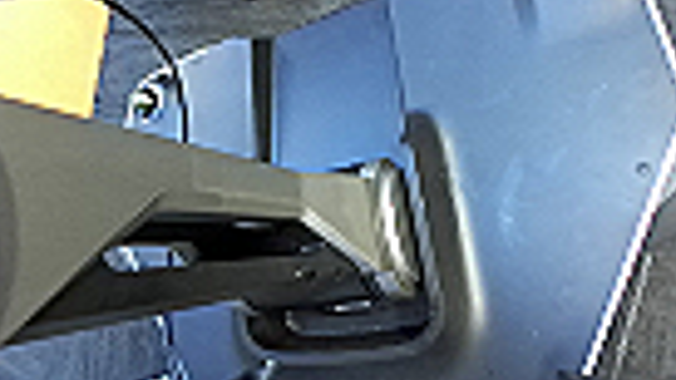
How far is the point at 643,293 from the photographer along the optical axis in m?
0.557

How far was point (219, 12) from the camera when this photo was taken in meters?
0.982

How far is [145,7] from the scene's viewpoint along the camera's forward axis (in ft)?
3.585

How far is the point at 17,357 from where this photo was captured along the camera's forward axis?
110.0 cm

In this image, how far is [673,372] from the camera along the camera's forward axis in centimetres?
53.5
